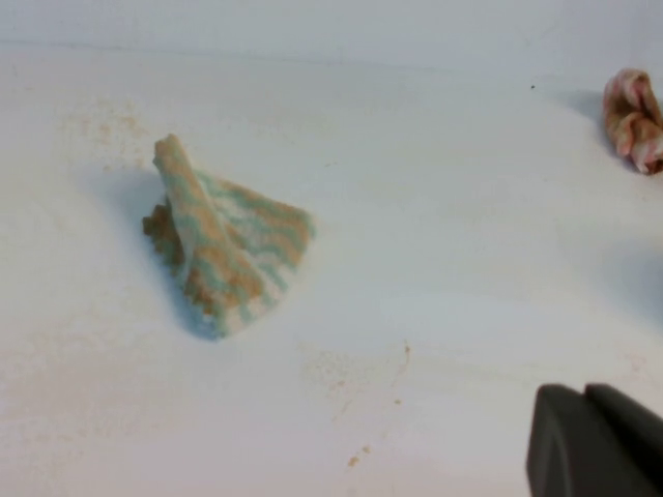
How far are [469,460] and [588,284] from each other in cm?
13.6

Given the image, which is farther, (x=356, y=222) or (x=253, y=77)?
(x=253, y=77)

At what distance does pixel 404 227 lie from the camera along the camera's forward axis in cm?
35.6

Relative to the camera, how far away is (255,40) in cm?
48.2

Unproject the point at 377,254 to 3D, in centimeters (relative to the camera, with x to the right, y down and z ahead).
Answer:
(2.9, -0.1, 33.8)

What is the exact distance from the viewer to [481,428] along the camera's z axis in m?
0.266

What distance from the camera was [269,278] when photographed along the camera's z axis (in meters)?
0.314

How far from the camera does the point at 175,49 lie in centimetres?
48.2

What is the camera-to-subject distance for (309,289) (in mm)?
314

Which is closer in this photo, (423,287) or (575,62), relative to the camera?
(423,287)

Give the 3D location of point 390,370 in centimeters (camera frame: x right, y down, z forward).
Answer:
(3.0, 5.2, 28.3)

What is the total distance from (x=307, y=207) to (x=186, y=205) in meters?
0.073

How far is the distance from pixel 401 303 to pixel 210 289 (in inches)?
3.71

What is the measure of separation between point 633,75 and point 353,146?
20.8 cm

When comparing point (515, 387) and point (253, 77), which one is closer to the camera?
point (515, 387)

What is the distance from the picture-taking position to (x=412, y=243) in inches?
13.65

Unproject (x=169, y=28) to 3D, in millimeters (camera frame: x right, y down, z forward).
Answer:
(-116, -172, 477)

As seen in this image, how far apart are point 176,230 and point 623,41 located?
38.7 centimetres

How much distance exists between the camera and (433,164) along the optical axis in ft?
1.329

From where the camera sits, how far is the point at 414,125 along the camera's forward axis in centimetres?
43.6

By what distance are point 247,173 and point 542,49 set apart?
0.886ft
